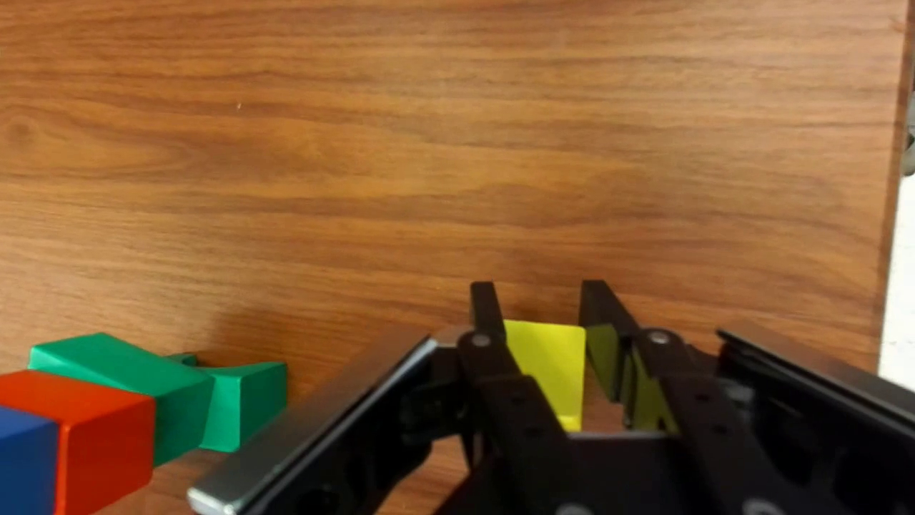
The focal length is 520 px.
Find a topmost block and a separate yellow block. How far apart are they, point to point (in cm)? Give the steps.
Topmost block: at (94, 358), depth ≈ 19.6 cm
Separate yellow block: at (545, 344), depth ≈ 16.5 cm
Gap in the image plane ≈ 16.3 cm
Depth gap = 19.6 − 16.5 = 3.1 cm
Straight-line distance = √(gap in the image plane² + depth gap²) = √(16.3² + 3.1²) = 16.6 cm
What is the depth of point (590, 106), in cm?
19.2
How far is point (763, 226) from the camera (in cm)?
17.6
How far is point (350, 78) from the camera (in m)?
0.22
